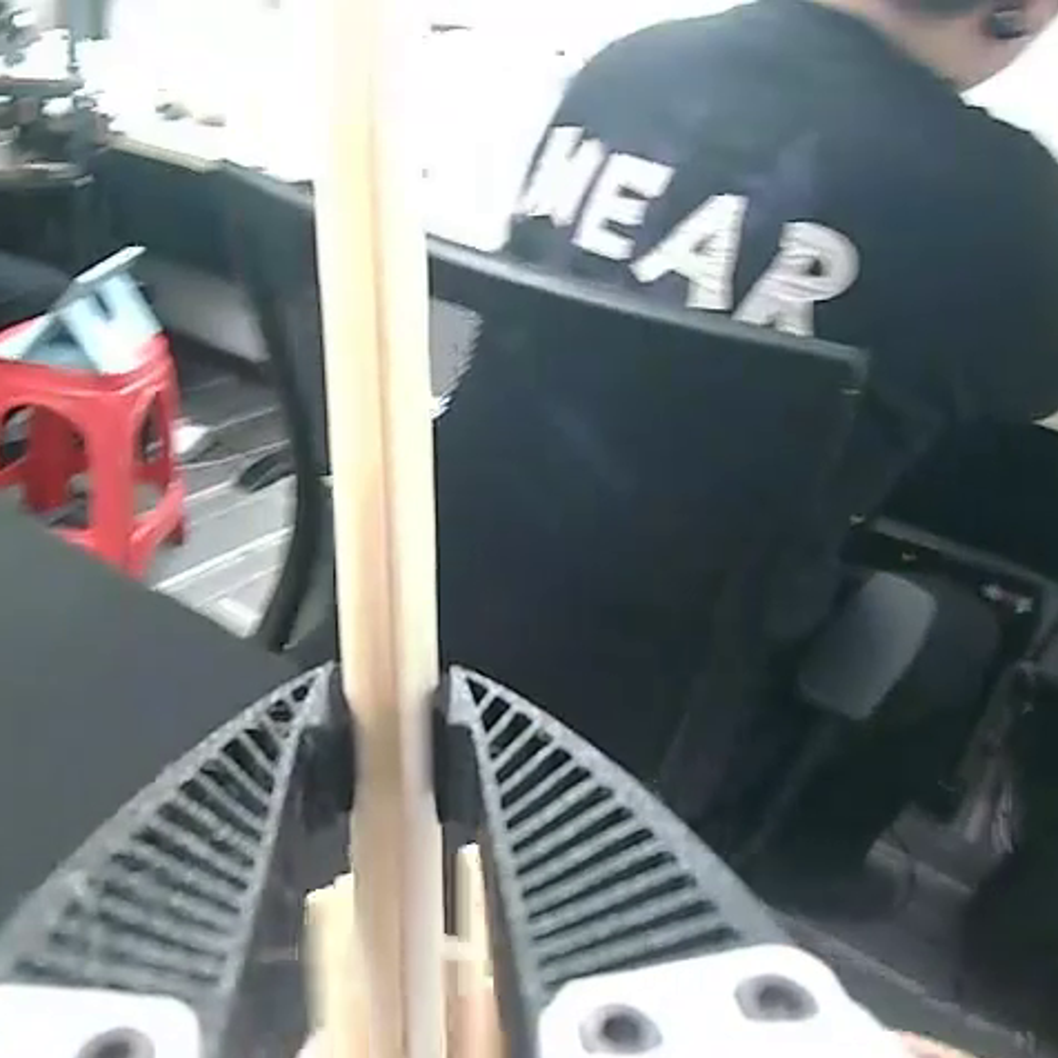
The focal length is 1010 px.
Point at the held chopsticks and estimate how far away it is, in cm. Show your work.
Location: (376, 398)
Edges: (335, 534), (433, 532)
Size in the image = √((433 - 335)² + (534 - 532)²) = 98 px
Physical size ≈ 1.2 cm
Depth = focal length · physical size / size in the image = 1010 · 1.2 / 98 = 12.4 cm
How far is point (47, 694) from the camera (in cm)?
47.5
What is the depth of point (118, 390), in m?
1.53
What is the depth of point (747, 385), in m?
0.56
